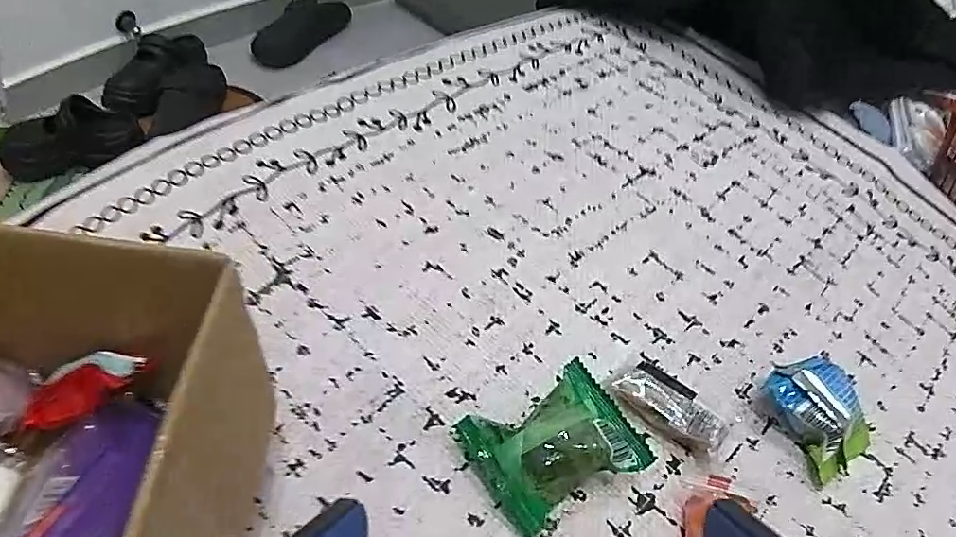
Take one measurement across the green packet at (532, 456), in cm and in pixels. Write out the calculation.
Actual size ~ 6.0 cm
Opposite edges: (485, 487), (616, 403)
Size in the image = sqrt((616 - 485)**2 + (487 - 403)**2) = 156 px
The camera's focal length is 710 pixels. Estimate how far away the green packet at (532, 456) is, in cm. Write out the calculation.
Distance from the camera = focal length * actual size / size in the image = 710 * 6.0 / 156 = 27.3 cm
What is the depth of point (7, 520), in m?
0.18
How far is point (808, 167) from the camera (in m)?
0.47
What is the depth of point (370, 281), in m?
0.33
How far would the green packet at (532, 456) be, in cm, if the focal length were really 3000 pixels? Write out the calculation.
Distance from the camera = focal length * actual size / size in the image = 3000 * 6.0 / 156 = 115.4 cm
